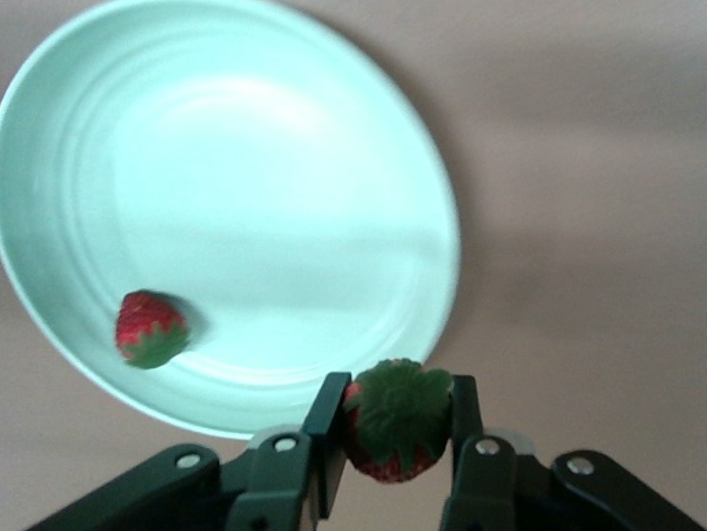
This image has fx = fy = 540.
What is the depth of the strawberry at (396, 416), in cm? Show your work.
True size ≈ 3.1 cm
Endpoints: (392, 483), (400, 359)
Size in the image = √((400 − 392)² + (483 − 359)²) = 124 px
Distance = focal length × true size ÷ size in the image = 540 × 3.1 ÷ 124 = 13.5 cm
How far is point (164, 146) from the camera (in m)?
0.232
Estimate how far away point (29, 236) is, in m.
0.236
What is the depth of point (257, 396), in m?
0.263
